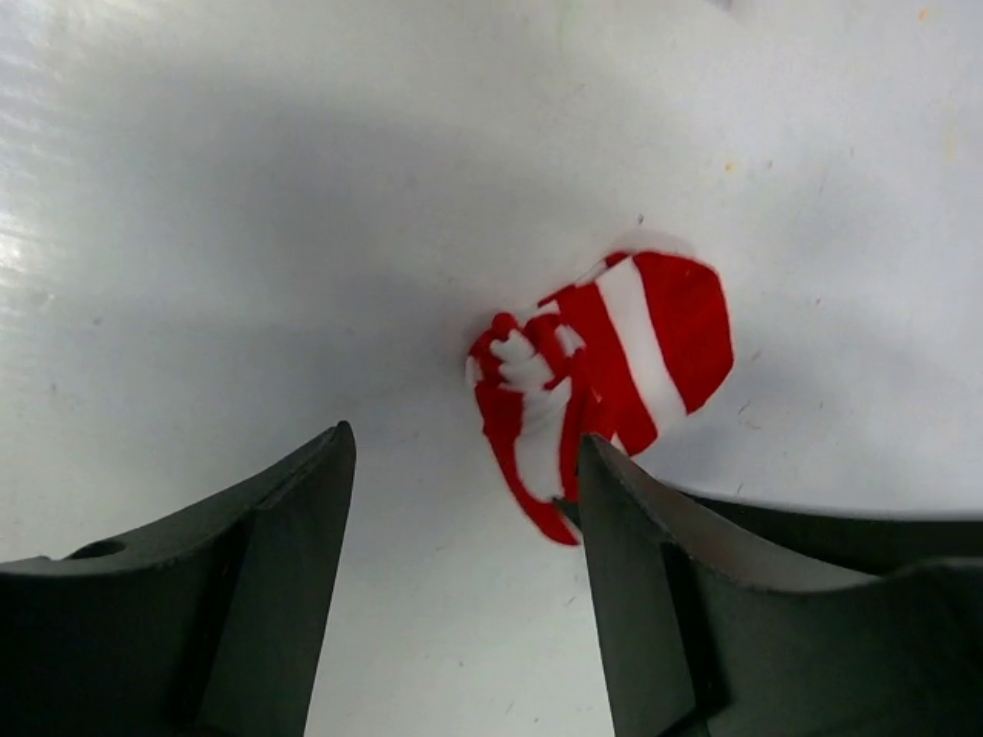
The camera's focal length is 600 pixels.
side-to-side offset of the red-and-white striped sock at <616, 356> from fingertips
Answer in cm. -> Right: 5.3 centimetres.
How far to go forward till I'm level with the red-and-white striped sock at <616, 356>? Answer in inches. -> 2.6 inches.
